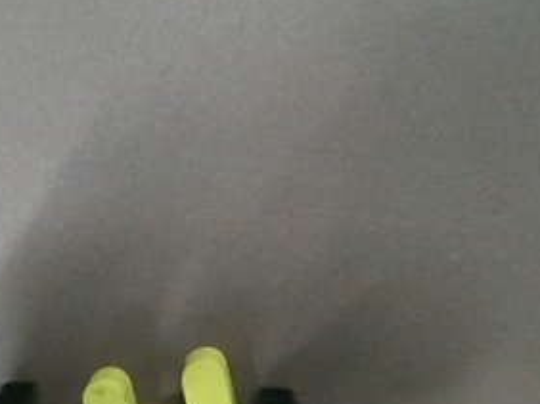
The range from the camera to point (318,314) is 6.1 in.
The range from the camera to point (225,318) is 6.0 in.
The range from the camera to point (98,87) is 5.7 in.
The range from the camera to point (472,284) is 6.1 in.
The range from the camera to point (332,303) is 6.1 in.
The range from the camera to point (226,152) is 5.8 in.
